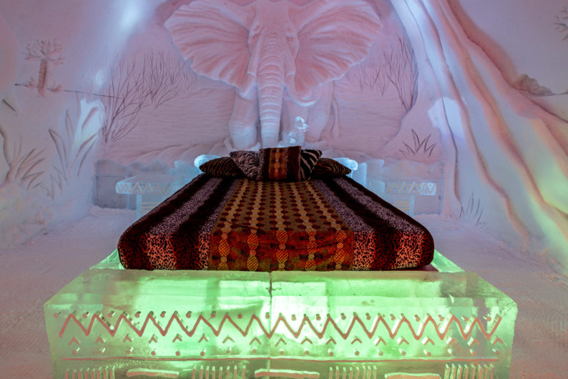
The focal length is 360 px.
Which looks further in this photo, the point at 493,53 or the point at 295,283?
the point at 493,53

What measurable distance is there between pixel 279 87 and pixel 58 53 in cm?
173

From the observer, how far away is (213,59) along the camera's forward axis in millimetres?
3389

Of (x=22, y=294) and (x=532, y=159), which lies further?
(x=532, y=159)

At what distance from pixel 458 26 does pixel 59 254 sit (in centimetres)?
334

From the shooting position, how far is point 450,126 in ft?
11.5

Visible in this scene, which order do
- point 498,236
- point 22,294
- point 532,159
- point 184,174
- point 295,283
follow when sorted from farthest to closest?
point 184,174 > point 498,236 > point 532,159 > point 22,294 > point 295,283

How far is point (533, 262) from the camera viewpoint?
244 cm

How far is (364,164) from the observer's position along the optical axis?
11.8 ft

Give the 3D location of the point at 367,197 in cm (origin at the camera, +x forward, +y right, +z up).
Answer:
(216, 49, -4)

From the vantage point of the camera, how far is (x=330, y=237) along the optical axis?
142 cm

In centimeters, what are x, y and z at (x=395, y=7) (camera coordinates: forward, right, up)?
(338, 106, 173)

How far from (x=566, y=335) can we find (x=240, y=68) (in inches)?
119

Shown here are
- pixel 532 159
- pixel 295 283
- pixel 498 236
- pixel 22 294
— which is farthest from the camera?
pixel 498 236

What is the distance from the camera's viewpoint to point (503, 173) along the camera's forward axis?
2.82 metres

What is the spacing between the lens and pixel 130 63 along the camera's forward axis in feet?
11.4

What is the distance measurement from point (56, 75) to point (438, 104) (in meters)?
3.31

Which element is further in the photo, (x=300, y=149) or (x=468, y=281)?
(x=300, y=149)

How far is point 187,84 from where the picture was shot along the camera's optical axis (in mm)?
3576

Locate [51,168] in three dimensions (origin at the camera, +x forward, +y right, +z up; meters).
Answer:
(2.93, -1.88, 0.18)

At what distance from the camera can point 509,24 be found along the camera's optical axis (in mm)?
2382

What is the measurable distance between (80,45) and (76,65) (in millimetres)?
167

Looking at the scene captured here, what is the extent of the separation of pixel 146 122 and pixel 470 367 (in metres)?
3.34
